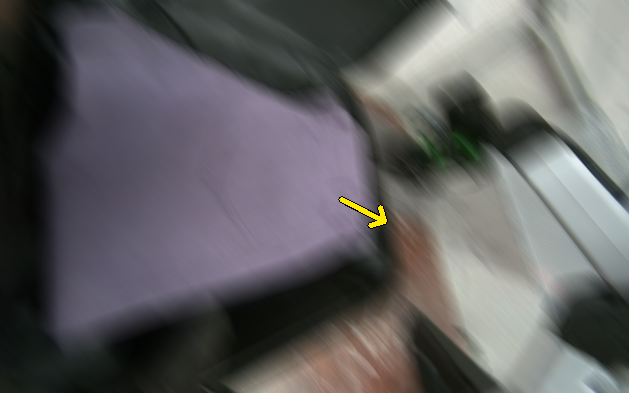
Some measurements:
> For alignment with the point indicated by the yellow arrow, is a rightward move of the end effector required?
yes
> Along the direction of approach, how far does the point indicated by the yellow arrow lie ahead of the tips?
around 8.9 inches
